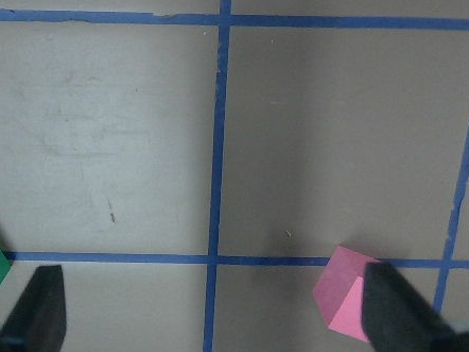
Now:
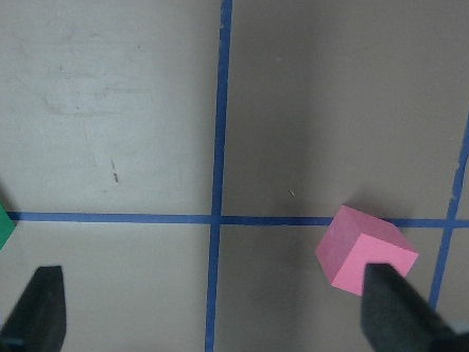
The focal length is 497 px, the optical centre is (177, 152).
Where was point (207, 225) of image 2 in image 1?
[204, 265]
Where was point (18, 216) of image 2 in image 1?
[14, 256]
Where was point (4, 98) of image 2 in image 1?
[2, 139]
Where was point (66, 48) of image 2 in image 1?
[64, 91]
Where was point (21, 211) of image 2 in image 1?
[17, 250]
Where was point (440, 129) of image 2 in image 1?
[435, 171]
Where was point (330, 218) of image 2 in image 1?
[327, 258]
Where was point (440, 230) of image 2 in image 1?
[437, 270]
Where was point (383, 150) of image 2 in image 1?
[378, 191]
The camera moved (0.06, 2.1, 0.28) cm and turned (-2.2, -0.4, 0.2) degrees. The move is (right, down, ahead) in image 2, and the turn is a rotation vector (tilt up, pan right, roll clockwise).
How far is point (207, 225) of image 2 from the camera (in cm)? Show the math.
In image 1: (204, 265)
Lens distortion: small
Without the rotation = (204, 265) rotated by (2.2, 0.4, -0.2) degrees = (208, 245)
Shift in y = 245 − 225 = 20 px
Pixels from centre = 245 − 152 = 93 px
Depth = (focal length × move down − pixels from centre × move ahead) ÷ shift = (497 × 2.1 − 93 × 0.28) ÷ 20 = (1043.7 − 26.04) ÷ 20 = 1017.66 ÷ 20 = 50.9 cm
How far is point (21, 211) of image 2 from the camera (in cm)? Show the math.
In image 1: (17, 250)
Lens distortion: small
Without the rotation = (17, 250) rotated by (2.2, 0.4, -0.2) degrees = (22, 231)
Shift in y = 231 − 211 = 20 px
Pixels from centre = 231 − 152 = 79 px
Depth = (focal length × move down − pixels from centre × move ahead) ÷ shift = (497 × 2.1 − 79 × 0.28) ÷ 20 = (1043.7 − 22.12) ÷ 20 = 1021.58 ÷ 20 = 51.1 cm
